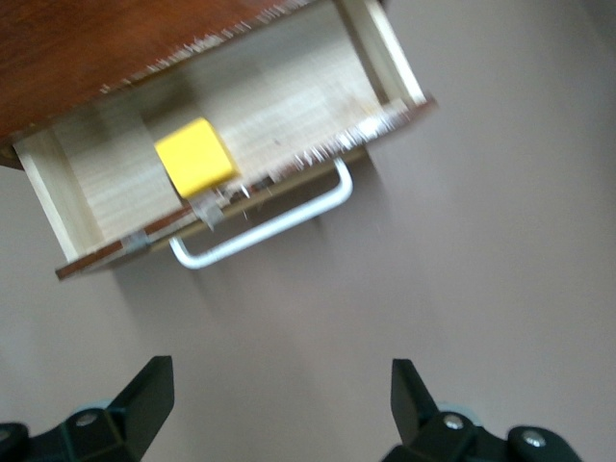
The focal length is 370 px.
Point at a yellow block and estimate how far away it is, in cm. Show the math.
Pixel: (195, 158)
Edge pixels: (180, 129), (210, 187)
Span in pixels = sqrt((210 - 180)**2 + (187 - 129)**2) = 65 px
Physical span ~ 5.3 cm
Depth = focal length * physical span / span in pixels = 370 * 5.3 / 65 = 30.2 cm
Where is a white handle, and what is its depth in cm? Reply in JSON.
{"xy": [328, 201], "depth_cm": 32.2}
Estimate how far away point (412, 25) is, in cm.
48.3
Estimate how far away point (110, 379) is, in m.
0.47
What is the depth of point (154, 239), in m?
0.28
